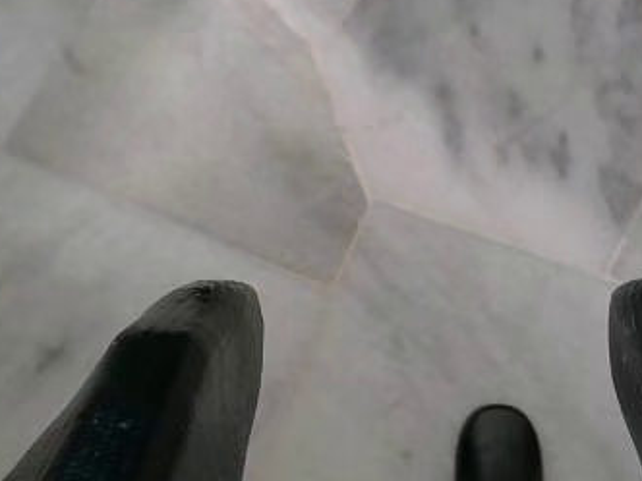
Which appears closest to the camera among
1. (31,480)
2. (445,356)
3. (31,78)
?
(31,480)

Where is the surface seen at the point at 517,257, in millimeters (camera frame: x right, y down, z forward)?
(172, 15, 678)

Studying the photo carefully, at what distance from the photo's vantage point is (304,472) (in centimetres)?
67.5

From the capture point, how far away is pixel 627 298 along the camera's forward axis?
97 millimetres

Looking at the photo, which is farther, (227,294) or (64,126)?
(64,126)

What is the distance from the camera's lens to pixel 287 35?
753 millimetres

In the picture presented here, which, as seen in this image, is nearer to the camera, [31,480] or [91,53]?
[31,480]

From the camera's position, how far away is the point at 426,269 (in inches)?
27.09

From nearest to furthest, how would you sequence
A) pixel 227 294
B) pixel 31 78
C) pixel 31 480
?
pixel 31 480
pixel 227 294
pixel 31 78

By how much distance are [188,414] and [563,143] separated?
0.670 m

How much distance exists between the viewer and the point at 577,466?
0.643 metres

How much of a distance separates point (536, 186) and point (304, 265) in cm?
21.9

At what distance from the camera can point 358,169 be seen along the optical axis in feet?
2.347

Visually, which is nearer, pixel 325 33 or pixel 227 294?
pixel 227 294

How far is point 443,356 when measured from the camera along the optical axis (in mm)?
673

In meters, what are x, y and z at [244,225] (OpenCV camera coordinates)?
(-0.069, -0.014, 0.725)

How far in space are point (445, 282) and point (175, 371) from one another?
0.623 metres

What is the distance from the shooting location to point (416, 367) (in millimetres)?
675

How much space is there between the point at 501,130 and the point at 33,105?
455 millimetres

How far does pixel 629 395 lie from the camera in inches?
3.72

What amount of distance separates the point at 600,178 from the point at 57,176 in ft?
1.665

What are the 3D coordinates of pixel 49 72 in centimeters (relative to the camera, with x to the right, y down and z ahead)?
(-26.7, -16.6, 79.7)

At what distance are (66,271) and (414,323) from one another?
1.078 ft
